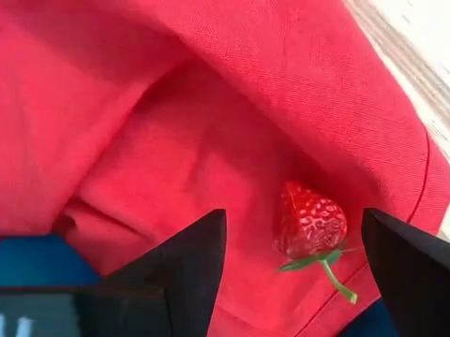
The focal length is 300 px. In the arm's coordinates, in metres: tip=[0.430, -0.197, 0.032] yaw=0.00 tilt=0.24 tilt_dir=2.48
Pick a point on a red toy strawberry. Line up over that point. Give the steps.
Red toy strawberry: at (310, 229)
Where the gripper would land: (300, 216)
Gap right in the picture: about 0.004 m
Gap up in the picture: about -0.004 m
Picture right, in the arm's axes = (cos(yaw), sin(yaw)) = (cos(0.00), sin(0.00)) = (1.000, 0.000)
Picture up, in the arm's axes = (-sin(yaw), cos(yaw)) = (0.000, 1.000)
Move = gap right * picture right + gap up * picture up = 0.004 * (1.000, 0.000) + (-0.004) * (0.000, 1.000) = (0.004, -0.004) m
New position = tip + move = (0.430, -0.197) + (0.004, -0.004) = (0.434, -0.201) m
Length of the move = sqrt(0.004^2 + (-0.004)^2) = 0.006 m
Already lined up (within 0.02 m)? 0.006 < 0.02, so yes
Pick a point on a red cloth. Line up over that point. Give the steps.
Red cloth: at (154, 106)
Where the gripper would land: (300, 216)
Gap right in the picture: about -0.066 m
Gap up in the picture: about 0.040 m
Picture right, in the arm's axes = (cos(yaw), sin(yaw)) = (cos(0.00), sin(0.00)) = (1.000, 0.000)
Picture up, in the arm's axes = (-sin(yaw), cos(yaw)) = (0.000, 1.000)
Move = gap right * picture right + gap up * picture up = -0.066 * (1.000, 0.000) + 0.040 * (0.000, 1.000) = (-0.066, 0.040) m
New position = tip + move = (0.430, -0.197) + (-0.066, 0.040) = (0.364, -0.157) m
Length of the move = sqrt((-0.066)^2 + 0.040^2) = 0.077 m
Already lined up (within 0.02 m)? 0.077 >= 0.02, so no
